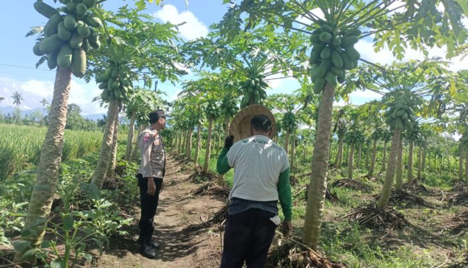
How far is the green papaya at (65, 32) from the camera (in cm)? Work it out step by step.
Endpoints: (58, 24), (69, 39)
Real size ≈ 20.1 cm
Size in pixels = √((69 - 58)² + (39 - 24)²) = 19 px
Focal length ≈ 280 px
Distance from the camera = focal length × real size / size in pixels = 280 × 20.1 / 19 = 296.2 cm
